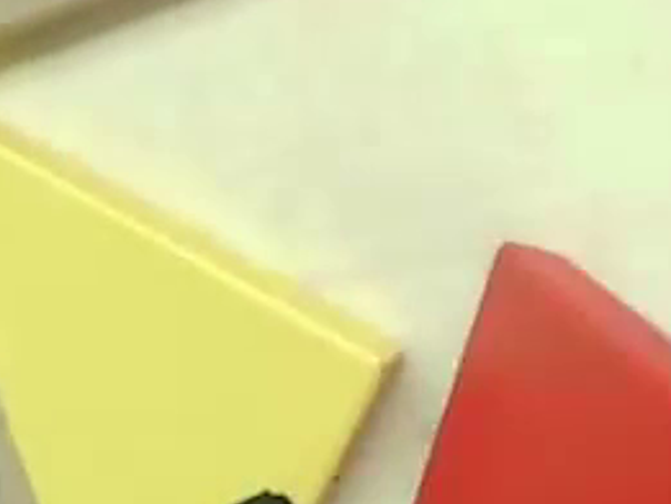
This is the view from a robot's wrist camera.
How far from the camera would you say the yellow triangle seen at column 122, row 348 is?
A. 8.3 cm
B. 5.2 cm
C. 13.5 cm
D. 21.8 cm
C.
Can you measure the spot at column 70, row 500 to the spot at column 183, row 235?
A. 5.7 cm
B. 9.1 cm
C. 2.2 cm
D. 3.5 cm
D.
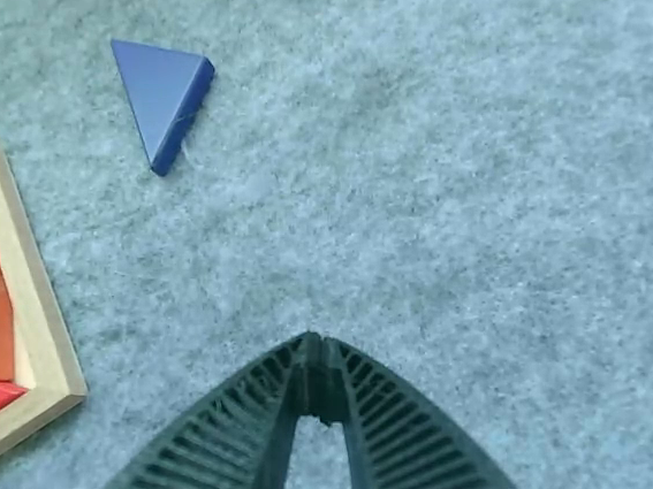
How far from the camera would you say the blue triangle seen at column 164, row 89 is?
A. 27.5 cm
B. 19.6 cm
B.
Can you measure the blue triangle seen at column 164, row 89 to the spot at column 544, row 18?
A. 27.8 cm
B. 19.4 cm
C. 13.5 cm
C.
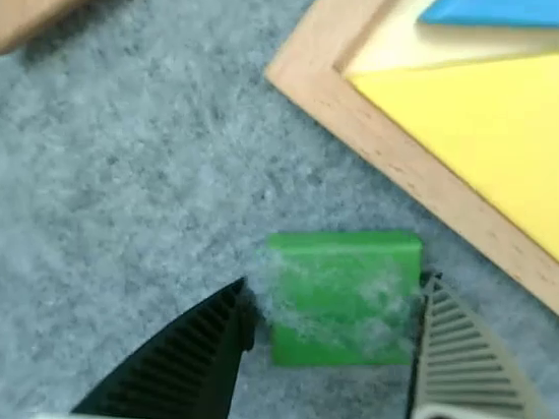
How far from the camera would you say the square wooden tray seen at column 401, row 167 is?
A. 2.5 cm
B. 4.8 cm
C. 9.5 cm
C.
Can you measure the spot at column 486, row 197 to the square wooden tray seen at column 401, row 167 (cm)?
2.0 cm
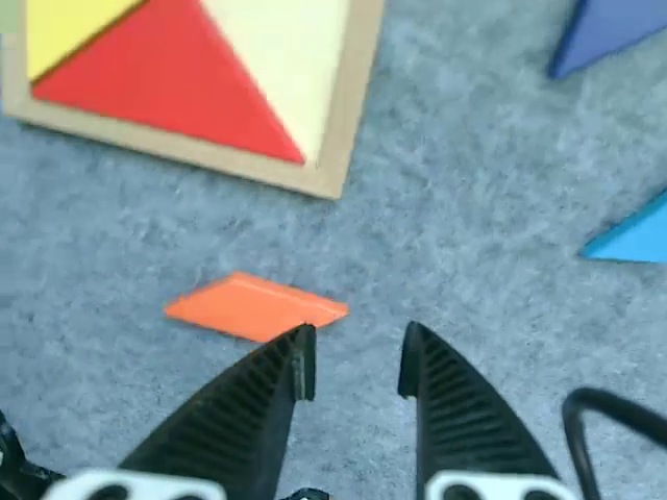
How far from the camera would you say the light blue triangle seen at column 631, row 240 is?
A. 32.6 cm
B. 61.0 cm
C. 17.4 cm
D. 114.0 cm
C.
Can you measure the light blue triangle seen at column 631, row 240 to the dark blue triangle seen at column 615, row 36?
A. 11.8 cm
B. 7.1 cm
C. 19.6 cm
B.
